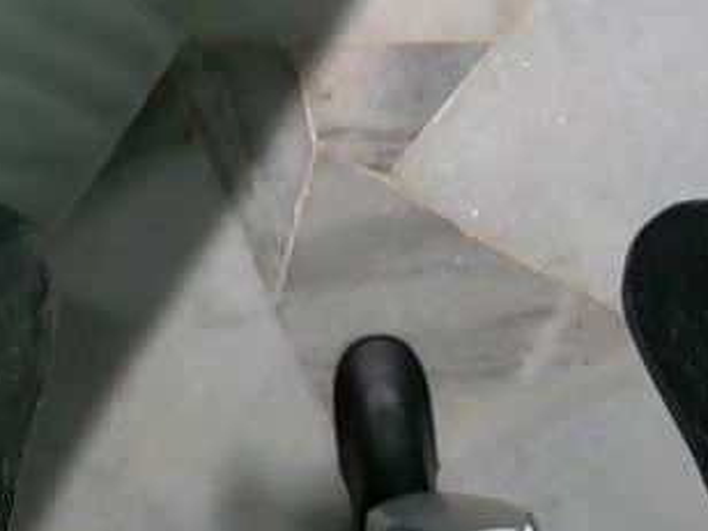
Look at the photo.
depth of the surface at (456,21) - 70.4 cm.
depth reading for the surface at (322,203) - 70.8 cm.
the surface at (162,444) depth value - 71.6 cm.
